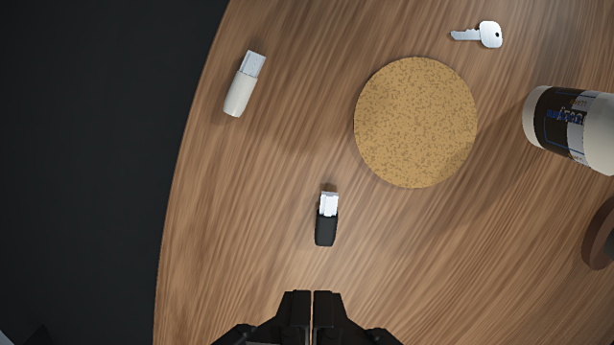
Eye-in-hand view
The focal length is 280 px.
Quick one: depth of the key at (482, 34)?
Approx. 157mm.
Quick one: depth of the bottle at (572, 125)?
Approx. 118mm.
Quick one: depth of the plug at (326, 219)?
Approx. 193mm.
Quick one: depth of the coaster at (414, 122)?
Approx. 179mm.
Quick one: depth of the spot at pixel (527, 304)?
Approx. 228mm.
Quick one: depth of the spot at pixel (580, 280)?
Approx. 217mm.
